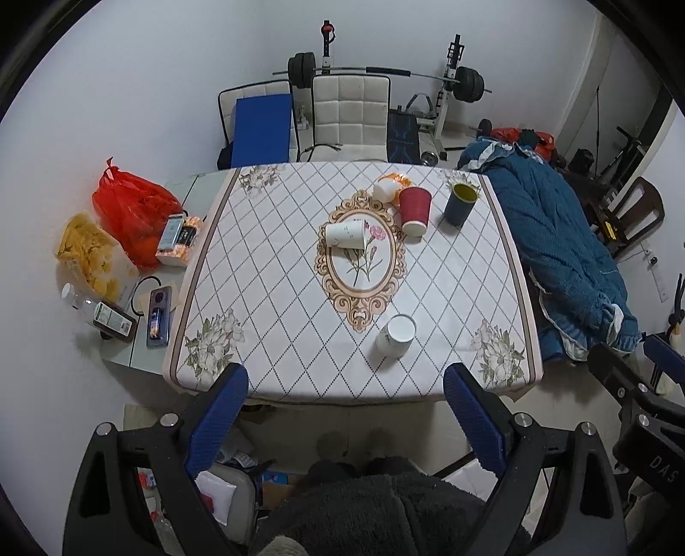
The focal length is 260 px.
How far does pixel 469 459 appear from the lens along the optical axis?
27.43 inches

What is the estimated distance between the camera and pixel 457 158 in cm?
204.3

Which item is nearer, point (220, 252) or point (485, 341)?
point (485, 341)

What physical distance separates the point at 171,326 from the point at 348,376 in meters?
0.457

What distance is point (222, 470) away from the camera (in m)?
0.615

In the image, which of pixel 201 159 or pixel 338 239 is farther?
pixel 201 159

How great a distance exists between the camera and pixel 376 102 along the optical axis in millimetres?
1143

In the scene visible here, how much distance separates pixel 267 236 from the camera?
66.9 cm

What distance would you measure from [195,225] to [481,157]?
1.828 meters

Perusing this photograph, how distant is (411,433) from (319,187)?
3.701 ft

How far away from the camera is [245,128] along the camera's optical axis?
3.668 feet

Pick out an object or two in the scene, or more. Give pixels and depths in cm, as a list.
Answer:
- red ribbed paper cup [414, 210]: 62.6 cm
- barbell rack [389, 71]: 152.7 cm
- tabletop [278, 342]: 54.1 cm

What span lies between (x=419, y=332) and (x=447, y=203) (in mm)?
428

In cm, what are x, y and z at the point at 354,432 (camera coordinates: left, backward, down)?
(-4.1, -110.9, 67.3)

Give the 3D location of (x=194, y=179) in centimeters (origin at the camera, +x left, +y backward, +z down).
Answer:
(56.9, -81.4, -41.6)

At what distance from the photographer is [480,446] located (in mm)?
76

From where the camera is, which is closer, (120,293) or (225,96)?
(120,293)

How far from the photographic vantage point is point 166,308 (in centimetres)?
56.8
